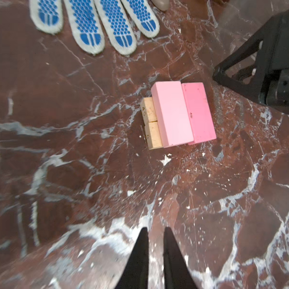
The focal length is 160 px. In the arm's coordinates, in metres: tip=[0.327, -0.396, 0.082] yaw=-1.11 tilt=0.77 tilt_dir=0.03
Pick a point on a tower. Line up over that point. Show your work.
Tower: pixel (178, 115)
Where the gripper would land: (127, 216)
Gap right in the image: about 0.040 m
Gap up in the image: about 0.090 m
Image right, in the arm's axes = (cos(yaw), sin(yaw)) = (cos(-1.11), sin(-1.11)) = (0.445, -0.896)
Image up, in the arm's axes = (-sin(yaw), cos(yaw)) = (0.896, 0.445)
Move = gap right * image right + gap up * image up = 0.040 * (0.445, -0.896) + 0.090 * (0.896, 0.445) = (0.098, 0.004) m
Target = tip + move = (0.327, -0.396) + (0.098, 0.004) = (0.425, -0.392) m
Distance to move = sqrt(0.098^2 + 0.004^2) = 0.098 m
Already lined up (within 0.02 m)? 0.098 >= 0.02, so no
